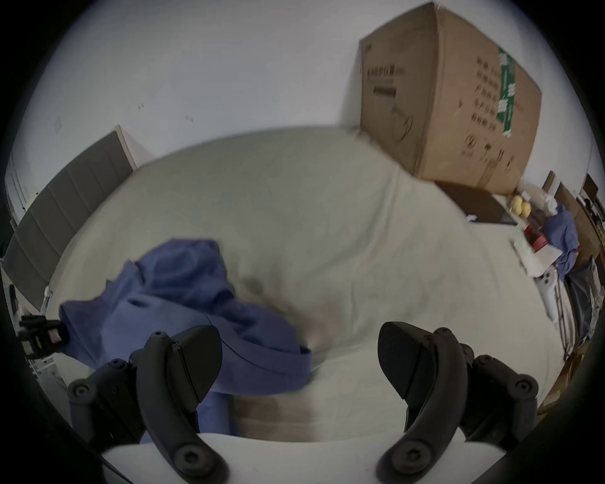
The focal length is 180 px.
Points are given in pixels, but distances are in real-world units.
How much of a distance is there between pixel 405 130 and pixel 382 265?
0.424m

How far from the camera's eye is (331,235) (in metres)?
0.265

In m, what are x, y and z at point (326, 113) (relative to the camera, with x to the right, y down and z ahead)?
(0.120, -0.655, 0.757)

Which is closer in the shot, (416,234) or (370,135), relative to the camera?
(416,234)

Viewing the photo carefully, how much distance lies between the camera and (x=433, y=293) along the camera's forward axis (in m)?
0.188

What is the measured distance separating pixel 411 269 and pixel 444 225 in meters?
0.146

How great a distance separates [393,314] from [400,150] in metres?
0.481

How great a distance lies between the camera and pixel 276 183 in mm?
379

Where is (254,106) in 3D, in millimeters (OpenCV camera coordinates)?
(-246, -690, 714)

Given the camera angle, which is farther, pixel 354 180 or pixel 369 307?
pixel 354 180

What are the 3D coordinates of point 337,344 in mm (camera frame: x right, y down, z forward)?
(36, 105, 164)

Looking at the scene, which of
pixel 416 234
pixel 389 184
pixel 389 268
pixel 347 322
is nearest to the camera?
pixel 347 322

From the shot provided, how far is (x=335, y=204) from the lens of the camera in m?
0.314

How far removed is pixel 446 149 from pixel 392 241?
32.4 centimetres

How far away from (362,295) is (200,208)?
1.144 feet

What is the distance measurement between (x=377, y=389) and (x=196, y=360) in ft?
0.543

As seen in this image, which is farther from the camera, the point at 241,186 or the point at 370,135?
the point at 370,135

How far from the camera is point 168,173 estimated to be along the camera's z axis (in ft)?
1.776

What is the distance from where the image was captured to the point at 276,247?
255 mm

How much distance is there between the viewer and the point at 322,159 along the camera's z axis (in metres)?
0.457

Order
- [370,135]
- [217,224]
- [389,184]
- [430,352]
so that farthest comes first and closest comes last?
[370,135]
[389,184]
[217,224]
[430,352]

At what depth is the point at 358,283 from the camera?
0.209 m

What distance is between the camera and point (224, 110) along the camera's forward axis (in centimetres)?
71.5
